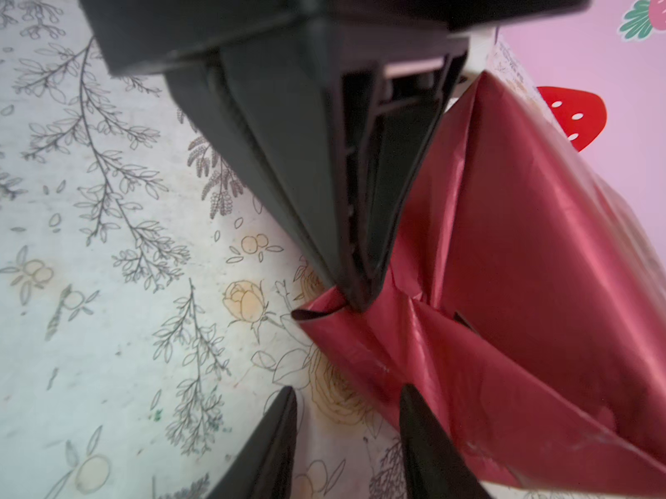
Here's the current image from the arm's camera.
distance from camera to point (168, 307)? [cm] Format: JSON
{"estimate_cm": 11.5}

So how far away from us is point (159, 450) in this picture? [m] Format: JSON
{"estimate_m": 0.098}

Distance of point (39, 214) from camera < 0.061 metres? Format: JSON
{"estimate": false}

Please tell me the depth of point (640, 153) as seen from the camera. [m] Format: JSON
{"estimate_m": 0.410}

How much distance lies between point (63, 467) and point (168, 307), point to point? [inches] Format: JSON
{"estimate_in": 1.9}

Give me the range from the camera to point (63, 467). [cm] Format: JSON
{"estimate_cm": 8.8}

